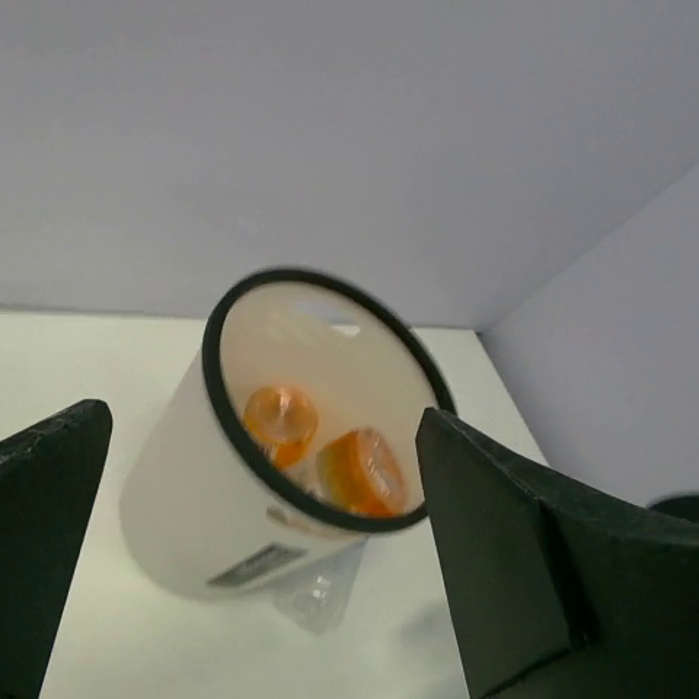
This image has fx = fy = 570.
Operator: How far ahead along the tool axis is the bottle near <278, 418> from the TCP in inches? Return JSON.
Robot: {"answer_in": 7.2}
